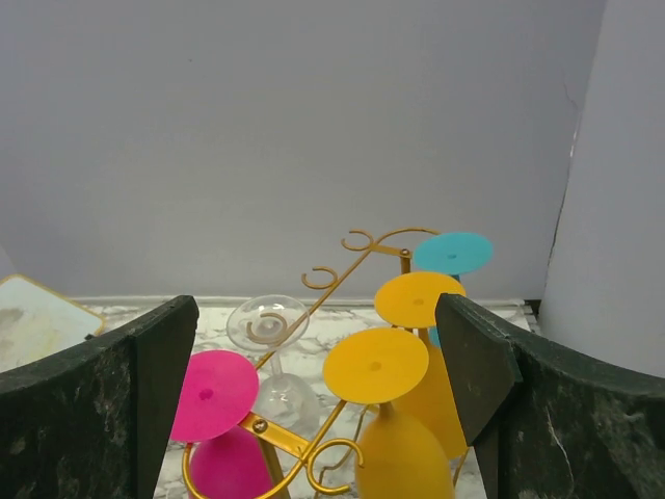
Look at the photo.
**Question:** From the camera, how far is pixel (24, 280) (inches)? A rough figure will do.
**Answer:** 32 inches

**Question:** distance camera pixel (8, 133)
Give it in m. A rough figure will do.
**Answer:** 0.77 meters

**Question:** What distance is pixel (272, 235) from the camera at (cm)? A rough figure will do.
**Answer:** 84 centimeters

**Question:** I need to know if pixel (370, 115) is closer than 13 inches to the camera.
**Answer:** no

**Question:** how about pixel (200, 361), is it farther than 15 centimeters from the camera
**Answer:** yes

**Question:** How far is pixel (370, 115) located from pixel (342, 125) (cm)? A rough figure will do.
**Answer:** 5 centimeters

